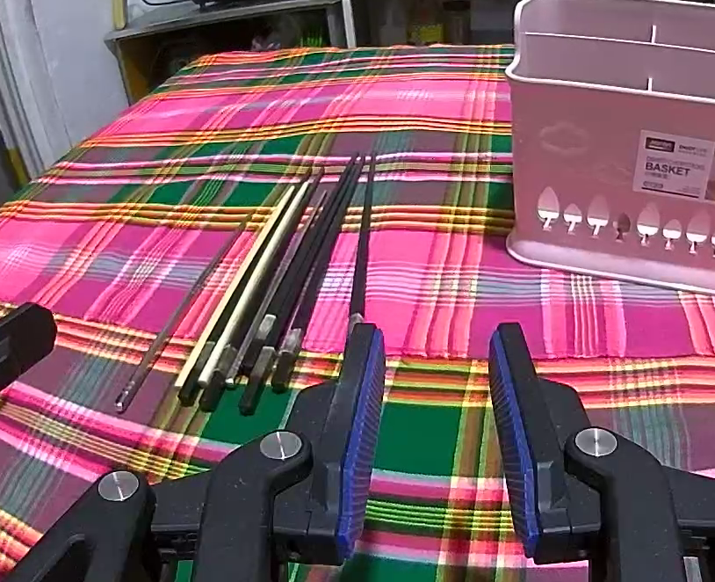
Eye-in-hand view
Q: What's nearer the camera in this picture, the point at (702, 242) or the point at (480, 522)?
A: the point at (480, 522)
Q: What's nearer the camera in this picture, the point at (675, 167) or the point at (408, 285)?
A: the point at (675, 167)
Q: What's nearer the camera in this picture, the point at (350, 313) or the point at (572, 112)?
A: the point at (572, 112)
Q: Range to the point at (192, 18) (mm)? No need to be exact. Write numbers in words.
A: one thousand three hundred four millimetres
Q: how far the point at (702, 242) from the point at (675, 167)
In mm, please. No need to be exact. Write numbers in words.
A: forty-seven millimetres
Q: how far apart the point at (192, 18) and the point at (408, 285)
In mm, please. No need to be exact. Write numbers in words.
A: one thousand three hundred thirty-three millimetres
